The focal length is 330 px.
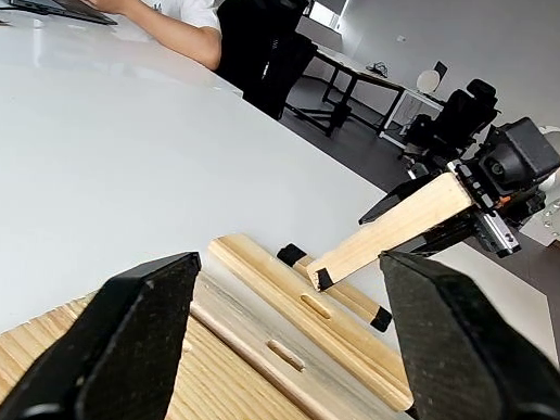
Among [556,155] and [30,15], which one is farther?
[30,15]

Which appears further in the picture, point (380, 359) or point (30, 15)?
point (30, 15)

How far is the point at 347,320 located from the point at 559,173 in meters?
0.203

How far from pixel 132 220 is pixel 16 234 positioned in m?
0.088

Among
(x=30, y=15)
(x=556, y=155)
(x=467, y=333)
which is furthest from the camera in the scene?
(x=30, y=15)

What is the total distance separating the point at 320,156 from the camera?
26.47 inches

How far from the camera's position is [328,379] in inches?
8.75

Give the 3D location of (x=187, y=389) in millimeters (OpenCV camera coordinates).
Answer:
(-53, 102, 179)

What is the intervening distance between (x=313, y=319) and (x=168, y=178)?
0.797ft

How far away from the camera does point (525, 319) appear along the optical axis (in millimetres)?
456

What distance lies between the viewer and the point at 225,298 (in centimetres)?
24.6

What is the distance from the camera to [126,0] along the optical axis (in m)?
0.816

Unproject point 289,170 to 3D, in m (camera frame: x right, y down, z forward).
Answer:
(0.016, -0.064, 0.554)

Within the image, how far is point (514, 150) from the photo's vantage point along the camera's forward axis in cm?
20.6

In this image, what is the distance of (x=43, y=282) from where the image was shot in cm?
22.8

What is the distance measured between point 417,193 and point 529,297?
0.459 meters

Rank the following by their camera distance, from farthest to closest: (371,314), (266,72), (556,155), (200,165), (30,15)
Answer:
1. (266,72)
2. (30,15)
3. (200,165)
4. (371,314)
5. (556,155)

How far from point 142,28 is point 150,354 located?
1065mm

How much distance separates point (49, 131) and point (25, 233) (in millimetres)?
177

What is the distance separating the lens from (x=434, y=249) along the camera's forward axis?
25.6cm

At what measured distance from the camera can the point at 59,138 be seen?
381 mm

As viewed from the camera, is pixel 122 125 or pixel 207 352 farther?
pixel 122 125

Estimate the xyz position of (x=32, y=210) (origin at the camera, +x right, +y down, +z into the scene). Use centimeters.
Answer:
(-20.9, 0.0, 27.9)
